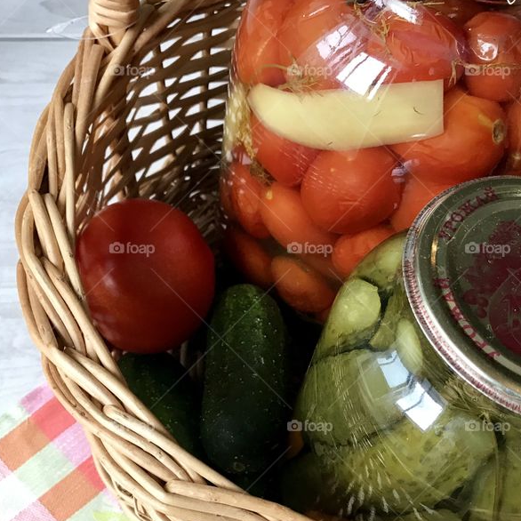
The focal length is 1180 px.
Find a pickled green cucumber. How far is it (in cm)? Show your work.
Position in the image: (411, 459)
Opposite edges: (336, 485), (491, 432)
Apparent size = sqrt((491 - 336)^2 + (485 - 432)^2) = 164 px
Physical size ≈ 5.1 cm
Distance from the camera = focal length * physical size / apparent size = 1180 * 5.1 / 164 = 36.7 cm
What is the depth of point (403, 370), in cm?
36.6
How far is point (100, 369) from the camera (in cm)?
37.7
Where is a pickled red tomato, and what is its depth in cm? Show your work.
Position in the image: (460, 141)
Opposite edges: (412, 172), (503, 111)
Apparent size = sqrt((503 - 412)^2 + (172 - 111)^2) = 110 px
Physical size ≈ 3.8 cm
Distance from the camera = focal length * physical size / apparent size = 1180 * 3.8 / 110 = 40.8 cm
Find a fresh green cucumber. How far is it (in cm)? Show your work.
Position in the image: (245, 383)
Opposite edges: (242, 474), (249, 285)
Apparent size = sqrt((249 - 242)^2 + (474 - 285)^2) = 189 px
Physical size ≈ 7.0 cm
Distance from the camera = focal length * physical size / apparent size = 1180 * 7.0 / 189 = 43.7 cm
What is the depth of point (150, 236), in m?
0.467
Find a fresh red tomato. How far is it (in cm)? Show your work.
Position in the image: (146, 274)
Opposite edges: (123, 201), (167, 348)
Apparent size = sqrt((167 - 123)^2 + (348 - 201)^2) = 153 px
Physical size ≈ 6.1 cm
Distance from the camera = focal length * physical size / apparent size = 1180 * 6.1 / 153 = 47.0 cm
